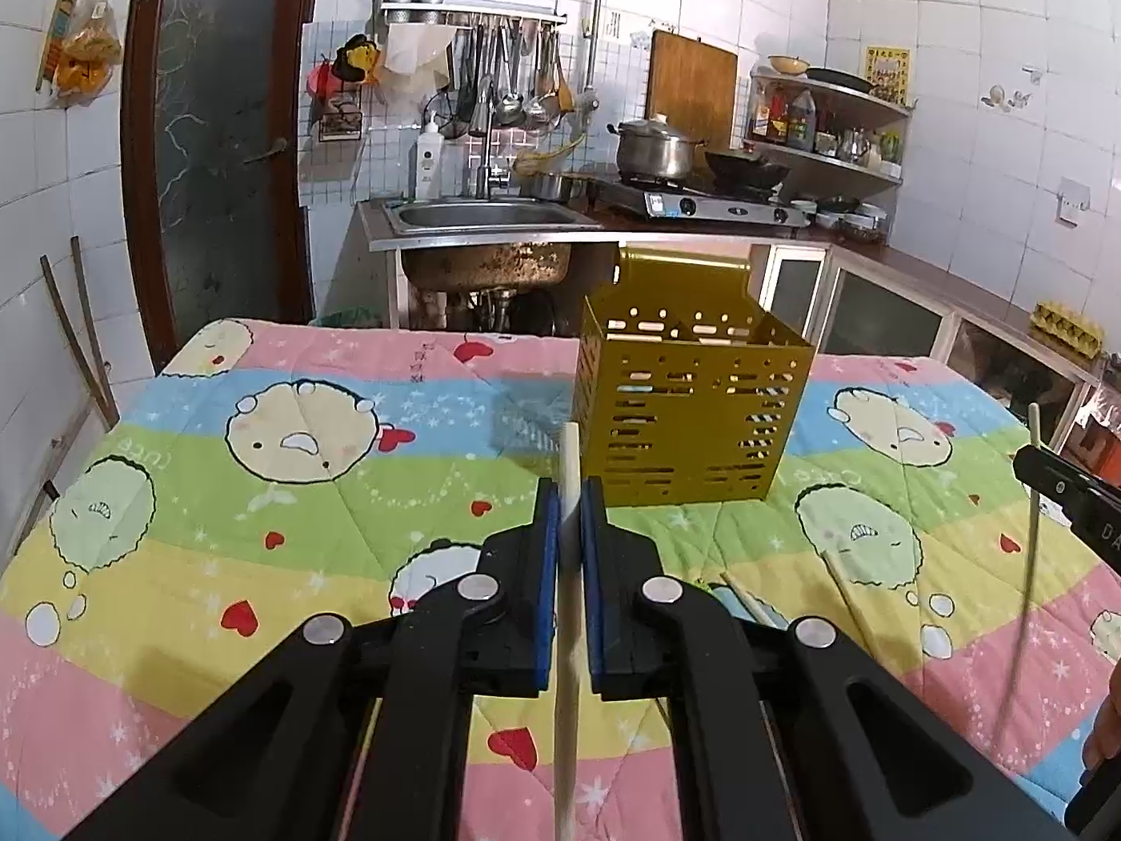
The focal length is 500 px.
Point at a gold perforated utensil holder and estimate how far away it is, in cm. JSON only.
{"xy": [690, 380], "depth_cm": 29.9}
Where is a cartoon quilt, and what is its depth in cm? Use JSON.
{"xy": [290, 474], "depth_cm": 31.6}
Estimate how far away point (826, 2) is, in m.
1.704
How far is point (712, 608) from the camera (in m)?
0.069
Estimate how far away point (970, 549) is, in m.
0.287
